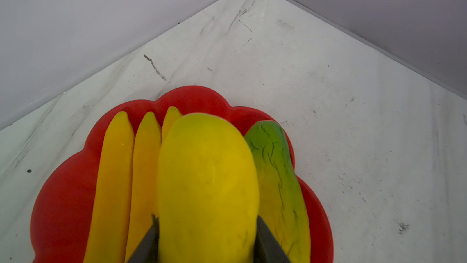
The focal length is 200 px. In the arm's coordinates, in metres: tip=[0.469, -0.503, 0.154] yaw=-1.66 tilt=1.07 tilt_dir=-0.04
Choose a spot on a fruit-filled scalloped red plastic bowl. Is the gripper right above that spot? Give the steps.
Fruit-filled scalloped red plastic bowl: pixel (62, 211)
Going straight down, the gripper lands at: (208, 230)
Offset right in the image ≈ -0.144 m
Offset up in the image ≈ 0.025 m
Image right, in the arm's axes = (cos(yaw), sin(yaw)) = (cos(-1.66), sin(-1.66)) = (-0.089, -0.996)
Image up, in the arm's axes = (-sin(yaw), cos(yaw)) = (0.996, -0.089)
Move = offset right × image right + offset up × image up = -0.144 × (-0.089, -0.996) + 0.025 × (0.996, -0.089) = (0.038, 0.141) m
Goal = tip + move = (0.469, -0.503) + (0.038, 0.141) = (0.507, -0.362) m
Distance to move = √(0.038² + 0.141²) = 0.146 m
Lined up (within 0.02 m)? 0.146 ≥ 0.02, so no
